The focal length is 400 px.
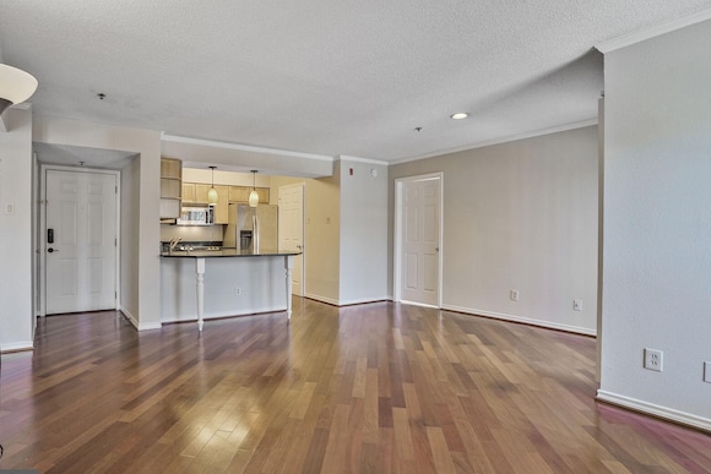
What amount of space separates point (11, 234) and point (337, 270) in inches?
155

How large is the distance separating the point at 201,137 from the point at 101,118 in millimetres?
1143

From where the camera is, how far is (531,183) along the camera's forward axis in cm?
499

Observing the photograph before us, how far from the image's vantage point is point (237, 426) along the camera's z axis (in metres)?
2.29

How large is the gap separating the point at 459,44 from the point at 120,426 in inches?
120

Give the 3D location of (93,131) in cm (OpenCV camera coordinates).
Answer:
(-274, -111, 416)

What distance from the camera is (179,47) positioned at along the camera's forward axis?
2553 millimetres

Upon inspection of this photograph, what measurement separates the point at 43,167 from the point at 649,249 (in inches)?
254

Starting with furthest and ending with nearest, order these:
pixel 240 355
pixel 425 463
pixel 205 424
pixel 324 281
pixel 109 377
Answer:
1. pixel 324 281
2. pixel 240 355
3. pixel 109 377
4. pixel 205 424
5. pixel 425 463

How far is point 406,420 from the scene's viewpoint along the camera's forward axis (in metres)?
2.40

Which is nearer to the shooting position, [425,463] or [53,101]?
[425,463]

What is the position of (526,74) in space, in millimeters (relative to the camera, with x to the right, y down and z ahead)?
(1296, -1237, 3088)

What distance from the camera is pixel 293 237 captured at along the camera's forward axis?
7.28 meters

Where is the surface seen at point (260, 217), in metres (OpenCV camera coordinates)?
(-1.75, -0.36, 7.36)

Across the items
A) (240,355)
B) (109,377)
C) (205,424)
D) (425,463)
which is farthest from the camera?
(240,355)

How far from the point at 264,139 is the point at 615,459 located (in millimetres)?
4499

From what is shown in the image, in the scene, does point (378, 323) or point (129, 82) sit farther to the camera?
point (378, 323)

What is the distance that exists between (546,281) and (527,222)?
2.43 feet

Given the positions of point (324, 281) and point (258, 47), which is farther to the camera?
point (324, 281)

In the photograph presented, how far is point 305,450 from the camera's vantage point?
6.77ft

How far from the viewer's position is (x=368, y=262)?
21.4ft

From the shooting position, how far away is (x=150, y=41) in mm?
2468

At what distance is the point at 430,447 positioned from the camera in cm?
211
